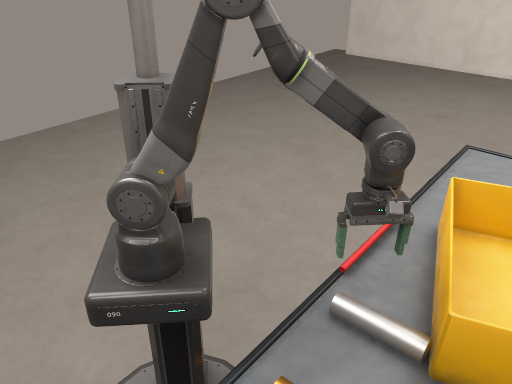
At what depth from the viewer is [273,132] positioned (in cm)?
423.6

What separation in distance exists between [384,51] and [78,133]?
17.278ft

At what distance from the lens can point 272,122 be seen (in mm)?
4490

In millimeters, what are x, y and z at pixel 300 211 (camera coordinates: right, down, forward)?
(308, 135, 2932)

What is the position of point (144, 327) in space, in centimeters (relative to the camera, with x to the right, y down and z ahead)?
(-52.9, 64.3, 200.8)

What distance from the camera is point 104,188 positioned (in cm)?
319.4

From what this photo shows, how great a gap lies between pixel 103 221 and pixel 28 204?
2.064 ft

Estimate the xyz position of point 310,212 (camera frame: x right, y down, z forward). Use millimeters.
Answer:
(376, 141, 2922)

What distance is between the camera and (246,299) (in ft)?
7.14

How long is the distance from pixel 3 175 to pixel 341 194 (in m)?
2.66

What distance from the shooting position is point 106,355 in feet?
6.12

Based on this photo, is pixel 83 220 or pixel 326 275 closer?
pixel 326 275

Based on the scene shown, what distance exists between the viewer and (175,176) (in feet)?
2.63

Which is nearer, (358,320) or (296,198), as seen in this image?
(358,320)

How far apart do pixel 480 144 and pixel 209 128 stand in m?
2.63

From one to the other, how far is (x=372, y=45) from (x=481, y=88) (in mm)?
2172

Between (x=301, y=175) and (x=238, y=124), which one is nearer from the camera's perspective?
(x=301, y=175)

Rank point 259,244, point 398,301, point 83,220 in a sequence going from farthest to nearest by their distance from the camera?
point 83,220 > point 259,244 > point 398,301

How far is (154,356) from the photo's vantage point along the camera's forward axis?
1.35 m

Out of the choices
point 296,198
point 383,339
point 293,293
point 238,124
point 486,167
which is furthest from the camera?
point 238,124

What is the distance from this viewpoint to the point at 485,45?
6189 millimetres

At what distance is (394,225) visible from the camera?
134.6cm

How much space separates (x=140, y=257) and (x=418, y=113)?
4561 mm
